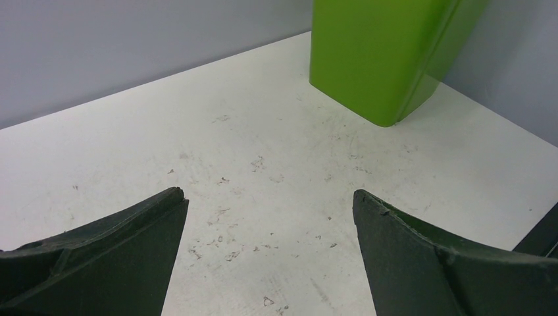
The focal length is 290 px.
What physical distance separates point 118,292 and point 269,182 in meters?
0.40

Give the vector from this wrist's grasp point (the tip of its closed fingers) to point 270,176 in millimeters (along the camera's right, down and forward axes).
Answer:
(-6, 8, 347)

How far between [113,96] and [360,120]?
1.766 feet

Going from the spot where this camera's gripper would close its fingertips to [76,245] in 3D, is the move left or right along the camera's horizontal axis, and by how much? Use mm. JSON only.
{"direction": "left", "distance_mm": 47}

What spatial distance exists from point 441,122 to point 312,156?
11.86 inches

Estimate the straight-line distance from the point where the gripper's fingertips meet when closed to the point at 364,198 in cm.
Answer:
4.9

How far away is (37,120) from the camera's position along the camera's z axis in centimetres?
56.8

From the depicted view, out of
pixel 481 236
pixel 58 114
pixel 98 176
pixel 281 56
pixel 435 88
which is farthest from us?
pixel 281 56

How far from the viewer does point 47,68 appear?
0.54 m

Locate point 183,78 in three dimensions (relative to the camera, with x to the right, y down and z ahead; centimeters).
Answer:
(-22.4, -19.7, 67.4)

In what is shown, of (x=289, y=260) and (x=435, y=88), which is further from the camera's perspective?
(x=435, y=88)

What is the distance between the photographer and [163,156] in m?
0.52

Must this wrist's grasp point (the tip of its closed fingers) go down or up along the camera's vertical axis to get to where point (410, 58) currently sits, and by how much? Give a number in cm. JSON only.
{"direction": "up", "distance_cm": 18.2}

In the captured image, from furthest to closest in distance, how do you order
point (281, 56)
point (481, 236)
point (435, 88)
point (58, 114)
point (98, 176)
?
point (281, 56) → point (435, 88) → point (58, 114) → point (98, 176) → point (481, 236)

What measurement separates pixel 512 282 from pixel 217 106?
602 mm

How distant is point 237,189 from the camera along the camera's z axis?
477mm

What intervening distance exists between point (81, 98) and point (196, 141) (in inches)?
11.40

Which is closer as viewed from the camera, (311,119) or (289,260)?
(289,260)

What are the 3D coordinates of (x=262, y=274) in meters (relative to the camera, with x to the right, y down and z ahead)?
(-0.020, 0.155, 0.389)

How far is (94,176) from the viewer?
0.49 metres

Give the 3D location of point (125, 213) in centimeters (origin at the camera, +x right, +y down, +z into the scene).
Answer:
(-5.6, 1.9, 10.4)

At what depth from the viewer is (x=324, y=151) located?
0.54 metres

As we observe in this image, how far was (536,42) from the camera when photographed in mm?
563

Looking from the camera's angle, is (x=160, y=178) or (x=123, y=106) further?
(x=123, y=106)

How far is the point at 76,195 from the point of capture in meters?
0.46

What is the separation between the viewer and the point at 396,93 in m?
0.51

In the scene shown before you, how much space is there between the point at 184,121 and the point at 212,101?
0.08 m
